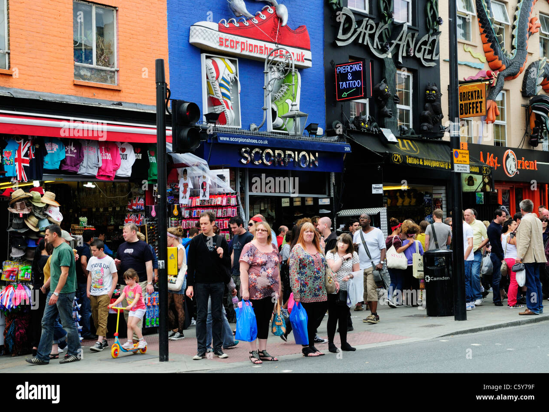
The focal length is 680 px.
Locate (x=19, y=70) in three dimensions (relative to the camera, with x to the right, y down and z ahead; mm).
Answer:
(-4706, -2497, 12559)

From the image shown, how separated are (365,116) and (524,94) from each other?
9.01 m

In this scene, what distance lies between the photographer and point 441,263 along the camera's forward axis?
12724 mm

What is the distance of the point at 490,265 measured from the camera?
14925 mm

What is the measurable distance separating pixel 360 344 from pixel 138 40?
8285 mm

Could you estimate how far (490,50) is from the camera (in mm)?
23477

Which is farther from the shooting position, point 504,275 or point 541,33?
point 541,33

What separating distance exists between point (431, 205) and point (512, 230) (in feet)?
22.9

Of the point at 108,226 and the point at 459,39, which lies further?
the point at 459,39

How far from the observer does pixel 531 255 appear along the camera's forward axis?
12410 millimetres

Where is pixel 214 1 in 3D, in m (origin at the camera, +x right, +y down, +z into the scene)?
(-1.41, -4.84, 16.10)

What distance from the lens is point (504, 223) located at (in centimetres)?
1518

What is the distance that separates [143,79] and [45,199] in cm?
424

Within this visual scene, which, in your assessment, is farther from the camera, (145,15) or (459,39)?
(459,39)

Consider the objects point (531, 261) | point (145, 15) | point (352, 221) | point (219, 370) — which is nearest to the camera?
point (219, 370)

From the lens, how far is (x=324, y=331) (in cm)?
1219

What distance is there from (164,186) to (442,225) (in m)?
6.72

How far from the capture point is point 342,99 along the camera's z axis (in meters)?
18.4

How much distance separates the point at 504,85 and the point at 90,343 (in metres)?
18.5

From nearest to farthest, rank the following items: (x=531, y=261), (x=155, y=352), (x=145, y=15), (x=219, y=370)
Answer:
(x=219, y=370), (x=155, y=352), (x=531, y=261), (x=145, y=15)

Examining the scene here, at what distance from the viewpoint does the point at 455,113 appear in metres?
12.3

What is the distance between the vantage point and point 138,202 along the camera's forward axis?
14620 mm

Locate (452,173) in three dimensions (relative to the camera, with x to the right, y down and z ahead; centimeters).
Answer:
(325, -60, 1237)
